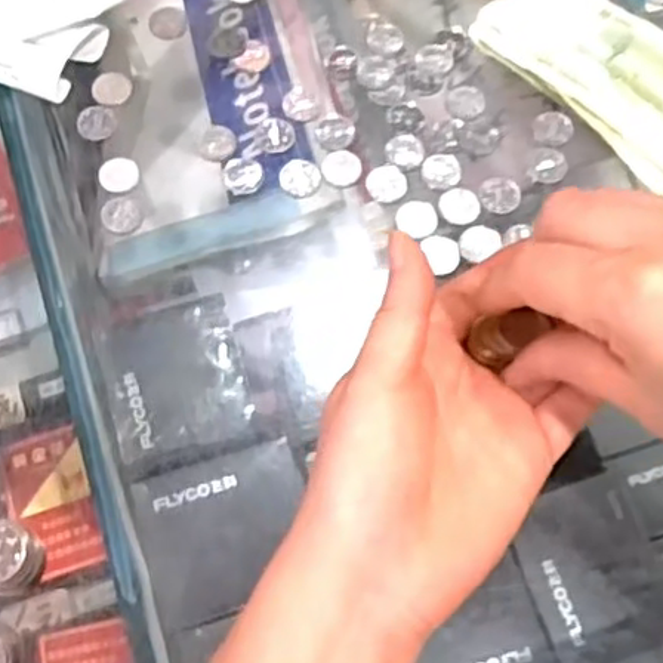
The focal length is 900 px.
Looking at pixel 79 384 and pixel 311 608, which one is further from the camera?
pixel 79 384

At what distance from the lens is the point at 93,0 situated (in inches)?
16.93

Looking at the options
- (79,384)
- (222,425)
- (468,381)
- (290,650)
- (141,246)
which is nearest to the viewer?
(290,650)

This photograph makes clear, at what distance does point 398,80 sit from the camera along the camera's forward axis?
0.427 m

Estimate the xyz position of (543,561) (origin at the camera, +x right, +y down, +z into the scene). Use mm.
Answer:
(96, 105, 409)

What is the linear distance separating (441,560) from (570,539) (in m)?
0.150

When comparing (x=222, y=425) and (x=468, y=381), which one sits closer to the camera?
(x=468, y=381)

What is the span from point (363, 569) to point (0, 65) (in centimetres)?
29.1

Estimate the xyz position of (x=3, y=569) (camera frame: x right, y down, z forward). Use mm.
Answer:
(-118, 86, 316)

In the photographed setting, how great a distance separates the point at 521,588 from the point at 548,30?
26.2 centimetres

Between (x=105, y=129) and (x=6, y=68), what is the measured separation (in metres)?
0.053

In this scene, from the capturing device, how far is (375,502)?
27.3 centimetres

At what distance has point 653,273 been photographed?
0.806ft

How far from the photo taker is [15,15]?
1.388 feet

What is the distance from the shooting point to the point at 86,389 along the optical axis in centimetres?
36.7

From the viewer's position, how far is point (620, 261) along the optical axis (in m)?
0.256

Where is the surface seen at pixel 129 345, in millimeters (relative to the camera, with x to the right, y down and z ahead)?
(-98, 7, 429)

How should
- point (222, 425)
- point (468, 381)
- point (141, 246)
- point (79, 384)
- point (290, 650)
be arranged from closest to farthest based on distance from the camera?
point (290, 650) → point (468, 381) → point (79, 384) → point (222, 425) → point (141, 246)

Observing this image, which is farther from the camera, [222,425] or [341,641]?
[222,425]

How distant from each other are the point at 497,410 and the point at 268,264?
0.913ft

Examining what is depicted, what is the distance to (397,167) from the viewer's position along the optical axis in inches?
15.97

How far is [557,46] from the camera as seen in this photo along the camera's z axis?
1.416 ft

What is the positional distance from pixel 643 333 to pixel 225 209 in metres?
0.342
